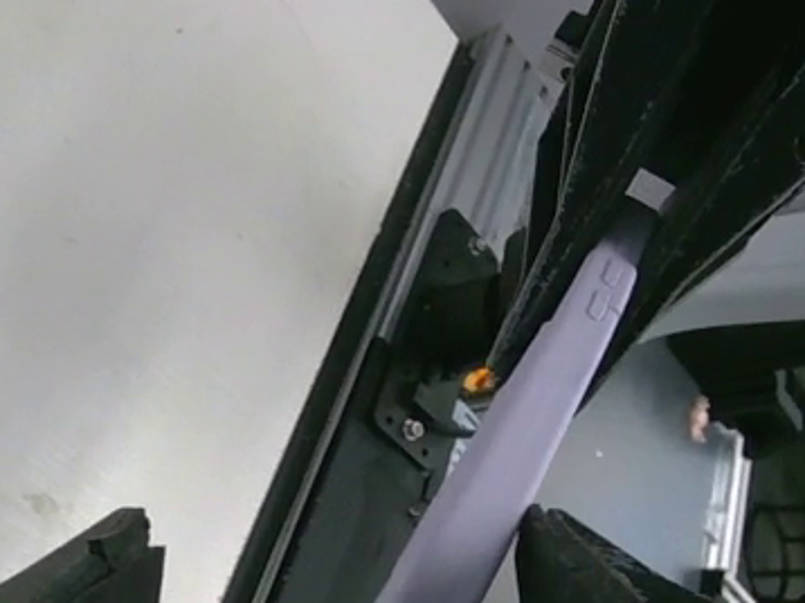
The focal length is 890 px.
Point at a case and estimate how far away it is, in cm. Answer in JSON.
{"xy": [495, 498], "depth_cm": 14.2}
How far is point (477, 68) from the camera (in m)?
0.719
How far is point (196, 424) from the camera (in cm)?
47.8
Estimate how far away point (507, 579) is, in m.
0.662
